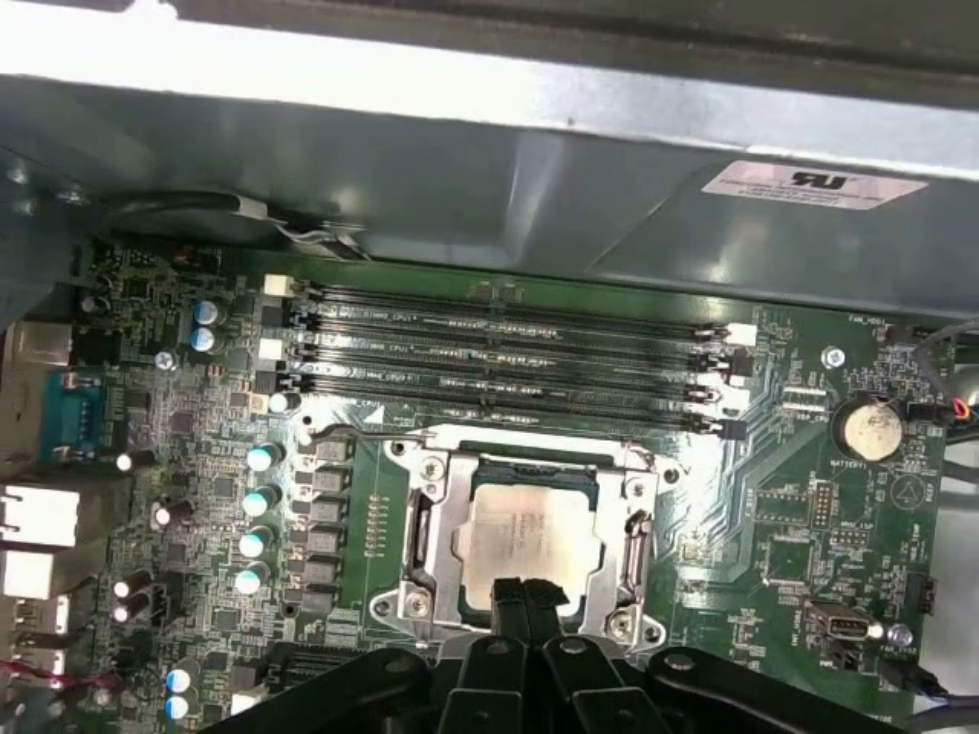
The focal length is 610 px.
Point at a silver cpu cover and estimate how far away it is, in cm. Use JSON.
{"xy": [474, 534], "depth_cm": 20.2}
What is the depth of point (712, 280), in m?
0.19
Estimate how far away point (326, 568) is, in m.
0.20
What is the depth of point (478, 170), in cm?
11.9
